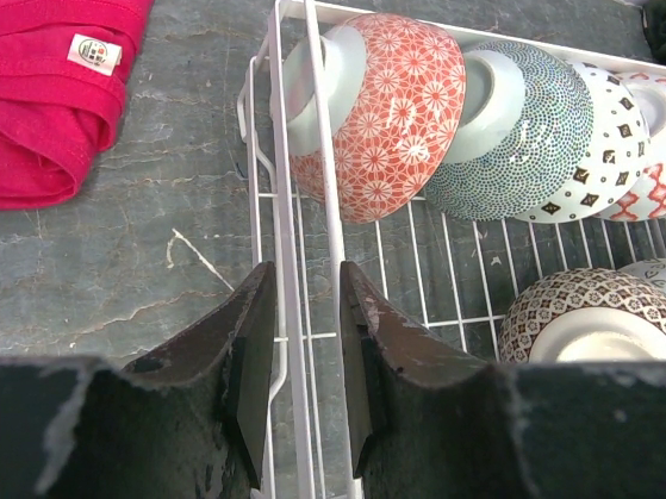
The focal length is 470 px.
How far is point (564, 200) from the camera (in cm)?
28.4
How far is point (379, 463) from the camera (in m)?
0.065
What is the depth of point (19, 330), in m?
0.249
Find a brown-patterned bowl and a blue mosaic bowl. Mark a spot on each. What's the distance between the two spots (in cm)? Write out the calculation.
Brown-patterned bowl: at (580, 315), depth ≈ 25.3 cm
Blue mosaic bowl: at (509, 180), depth ≈ 25.5 cm
Difference across the image ≈ 8.3 cm
Depth difference = 25.5 - 25.3 = 0.2 cm
Distance = √(difference across the image² + depth difference²) = √(8.3² + 0.2²) = 8.3 cm
